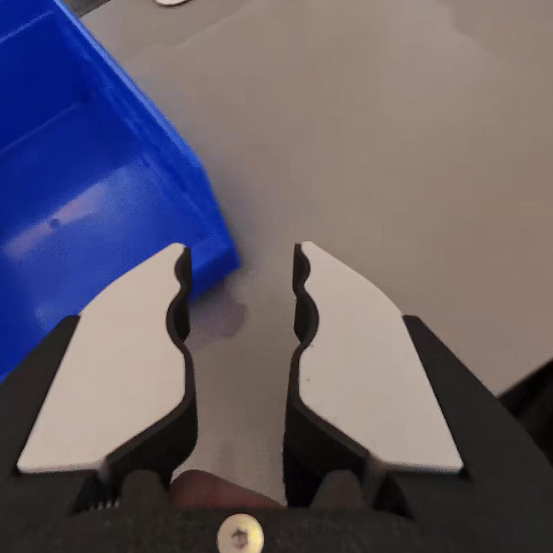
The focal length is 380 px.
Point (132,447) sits 62 millimetres from the camera.
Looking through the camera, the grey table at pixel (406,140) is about 290 millimetres away.
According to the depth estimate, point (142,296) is 97 millimetres from the camera.
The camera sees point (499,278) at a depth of 235 millimetres.
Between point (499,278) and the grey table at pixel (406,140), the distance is 120 millimetres.
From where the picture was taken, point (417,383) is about 78 millimetres away.
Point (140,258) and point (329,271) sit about 203 millimetres from each other.
